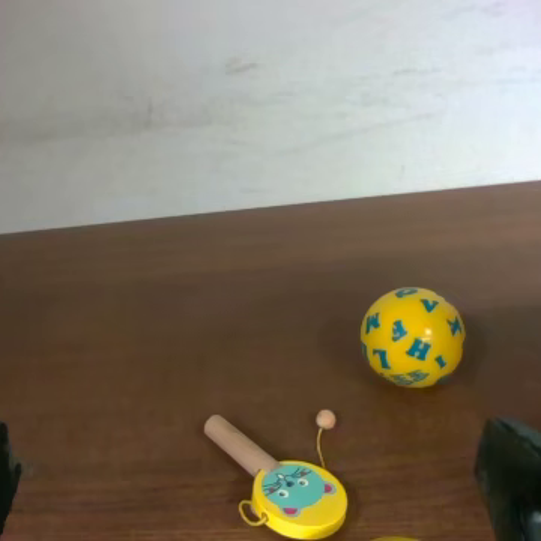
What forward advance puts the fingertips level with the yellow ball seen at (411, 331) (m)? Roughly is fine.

0.19 m

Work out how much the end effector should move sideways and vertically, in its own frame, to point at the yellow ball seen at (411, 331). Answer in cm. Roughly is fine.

10 cm right / 10 cm down

